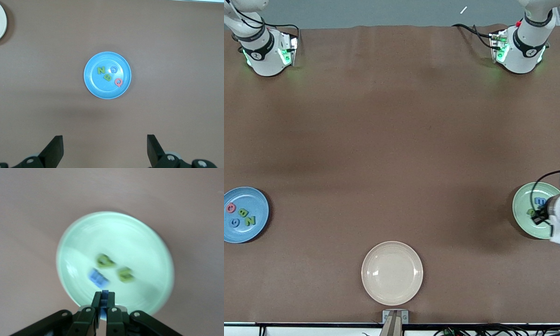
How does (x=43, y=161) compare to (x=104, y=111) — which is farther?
(x=104, y=111)

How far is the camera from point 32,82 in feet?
2.06

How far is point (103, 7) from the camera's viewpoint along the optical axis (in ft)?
2.00

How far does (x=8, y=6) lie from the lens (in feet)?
2.02

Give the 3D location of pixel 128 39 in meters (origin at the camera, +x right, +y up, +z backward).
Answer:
(0.073, 0.190, -0.613)

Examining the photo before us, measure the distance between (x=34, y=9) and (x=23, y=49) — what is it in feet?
0.58

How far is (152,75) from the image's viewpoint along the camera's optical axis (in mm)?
616

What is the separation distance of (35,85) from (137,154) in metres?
0.55

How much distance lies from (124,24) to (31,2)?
41.0cm

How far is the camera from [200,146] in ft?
2.05

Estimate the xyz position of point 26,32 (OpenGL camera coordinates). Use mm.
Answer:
(-371, 225, -620)

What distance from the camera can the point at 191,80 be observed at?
614mm

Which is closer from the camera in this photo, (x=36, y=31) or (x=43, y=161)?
(x=43, y=161)

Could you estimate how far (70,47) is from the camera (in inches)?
24.35

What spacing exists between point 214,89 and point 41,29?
796 mm

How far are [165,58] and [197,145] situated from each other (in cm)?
41.5

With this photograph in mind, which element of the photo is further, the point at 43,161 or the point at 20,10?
the point at 20,10

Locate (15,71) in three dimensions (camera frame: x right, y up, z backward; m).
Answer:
(-0.423, 0.055, -0.627)

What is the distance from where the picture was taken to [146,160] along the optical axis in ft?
2.07

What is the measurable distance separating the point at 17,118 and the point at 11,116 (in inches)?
0.98

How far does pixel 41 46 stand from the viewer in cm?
62.1
